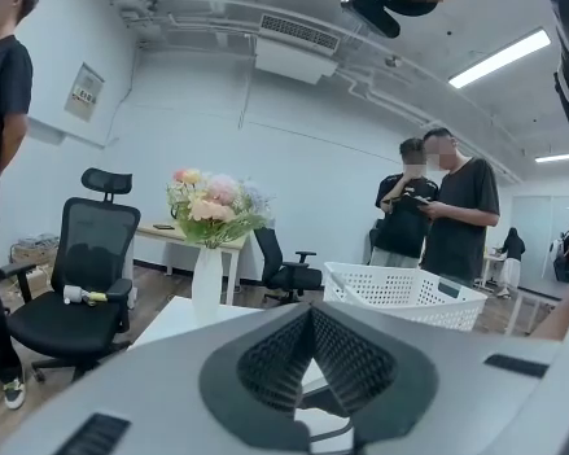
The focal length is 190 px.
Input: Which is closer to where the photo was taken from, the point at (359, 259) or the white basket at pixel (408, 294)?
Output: The white basket at pixel (408, 294).
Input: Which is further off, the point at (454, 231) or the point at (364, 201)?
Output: The point at (364, 201).
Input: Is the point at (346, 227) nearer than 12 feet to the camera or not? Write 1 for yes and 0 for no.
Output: 1
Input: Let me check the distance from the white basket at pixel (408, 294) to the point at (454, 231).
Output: 1.8 feet.
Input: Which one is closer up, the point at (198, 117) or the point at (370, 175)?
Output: The point at (198, 117).
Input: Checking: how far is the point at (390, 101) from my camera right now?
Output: 7.0 feet.
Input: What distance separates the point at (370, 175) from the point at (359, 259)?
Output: 4.3 feet.
